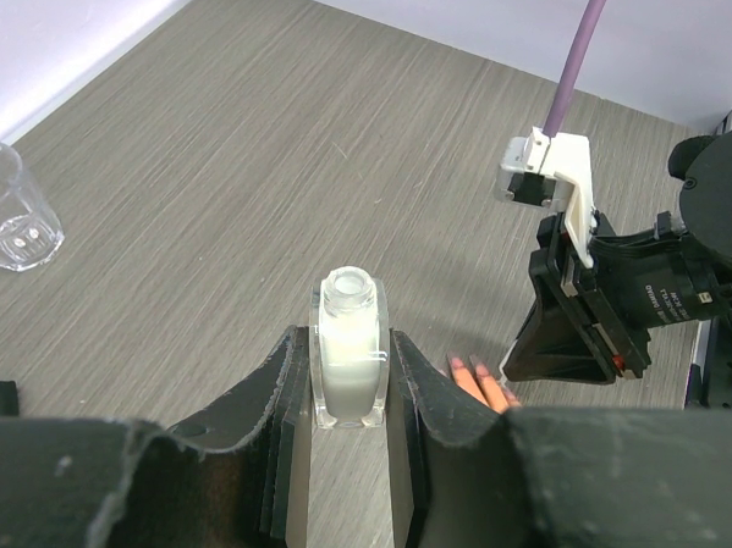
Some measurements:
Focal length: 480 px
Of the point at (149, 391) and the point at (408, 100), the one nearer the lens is the point at (149, 391).
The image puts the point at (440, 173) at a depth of twenty inches.
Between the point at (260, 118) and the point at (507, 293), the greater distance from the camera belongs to the point at (260, 118).
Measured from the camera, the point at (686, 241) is ten inches away.
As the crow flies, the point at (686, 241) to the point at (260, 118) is seventeen inches.
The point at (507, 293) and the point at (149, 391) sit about twelve inches from each other.
